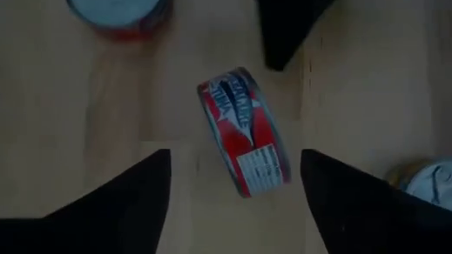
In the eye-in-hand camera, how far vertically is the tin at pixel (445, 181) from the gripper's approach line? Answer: 2.5 inches down.
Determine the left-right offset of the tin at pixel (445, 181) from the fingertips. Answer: 6.3 inches to the right.
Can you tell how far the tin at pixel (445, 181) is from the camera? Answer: Around 7.9 inches.
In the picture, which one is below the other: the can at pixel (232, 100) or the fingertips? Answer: The fingertips.
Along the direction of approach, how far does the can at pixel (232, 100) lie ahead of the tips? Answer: Around 2.2 inches.
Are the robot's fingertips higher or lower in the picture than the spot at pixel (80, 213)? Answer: Higher.
